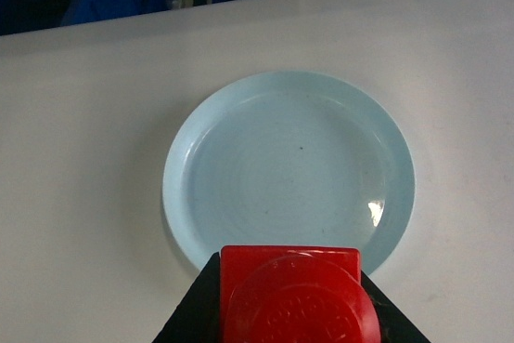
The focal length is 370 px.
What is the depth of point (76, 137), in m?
0.331
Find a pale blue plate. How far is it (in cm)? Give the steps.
Location: (289, 158)
Endpoints: (165, 167), (412, 174)
Size in the image = sqrt((412 - 165)^2 + (174 - 167)^2) = 247 px
Physical size ≈ 18.5 cm
Distance = focal length * physical size / size in the image = 370 * 18.5 / 247 = 27.7 cm
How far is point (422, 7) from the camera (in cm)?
34.8
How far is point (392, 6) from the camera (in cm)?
35.2
